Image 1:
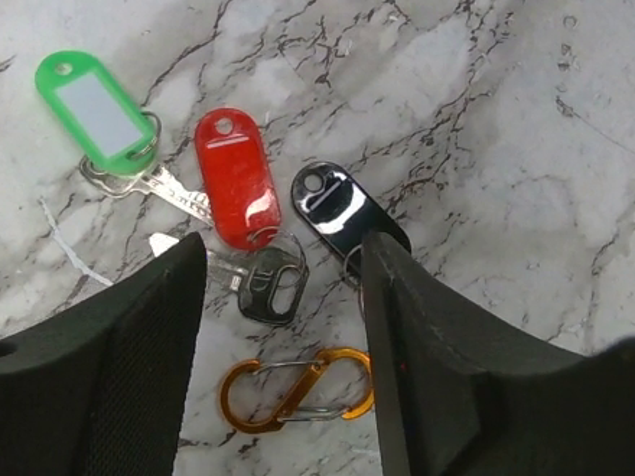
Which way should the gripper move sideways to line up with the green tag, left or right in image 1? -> left
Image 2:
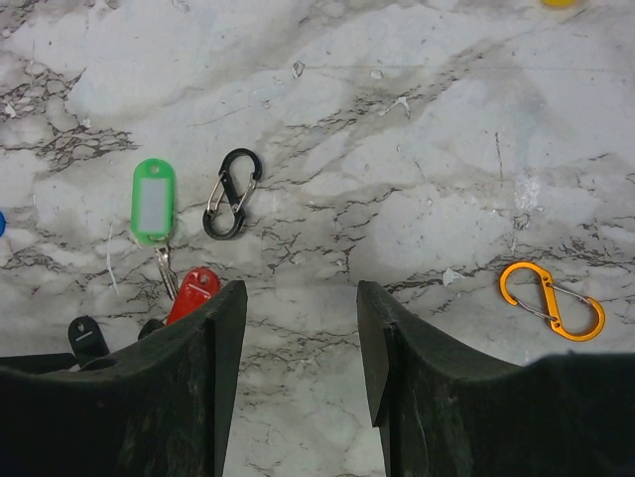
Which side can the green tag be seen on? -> left
